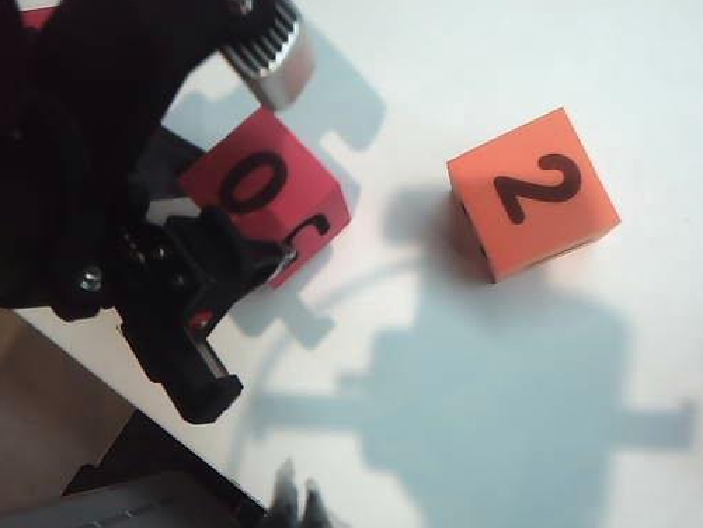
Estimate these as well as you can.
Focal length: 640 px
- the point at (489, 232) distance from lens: 0.253 metres
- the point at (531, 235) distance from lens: 0.249 metres
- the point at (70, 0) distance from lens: 0.160 metres
